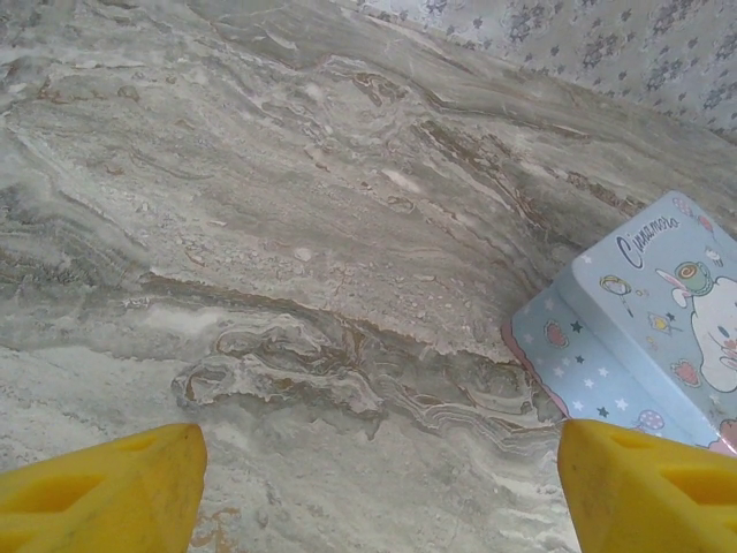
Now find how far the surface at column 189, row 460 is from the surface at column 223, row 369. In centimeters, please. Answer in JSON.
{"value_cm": 14.4}
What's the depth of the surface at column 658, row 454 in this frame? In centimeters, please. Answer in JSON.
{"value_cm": 7.3}
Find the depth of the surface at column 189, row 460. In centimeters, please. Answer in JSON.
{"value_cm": 8.6}
